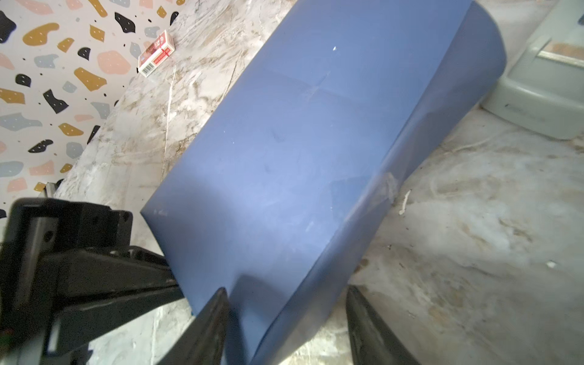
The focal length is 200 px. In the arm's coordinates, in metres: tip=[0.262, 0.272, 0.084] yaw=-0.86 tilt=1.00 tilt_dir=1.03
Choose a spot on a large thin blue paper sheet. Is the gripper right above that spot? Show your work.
Large thin blue paper sheet: at (366, 76)
Where the gripper would land: (285, 297)
Gap right in the picture ≈ 0.052 m
Gap up in the picture ≈ 0.096 m
Picture right, in the arm's axes = (cos(yaw), sin(yaw)) = (cos(-0.86), sin(-0.86)) = (0.652, -0.758)
Picture up, in the arm's axes = (-sin(yaw), cos(yaw)) = (0.758, 0.652)
Move = gap right × picture right + gap up × picture up = 0.052 × (0.652, -0.758) + 0.096 × (0.758, 0.652) = (0.107, 0.023) m
Target = tip + move = (0.262, 0.272) + (0.107, 0.023) = (0.369, 0.295) m
Length of the move = √(0.107² + 0.023²) = 0.109 m
Lined up (within 0.02 m)? 0.109 ≥ 0.02, so no
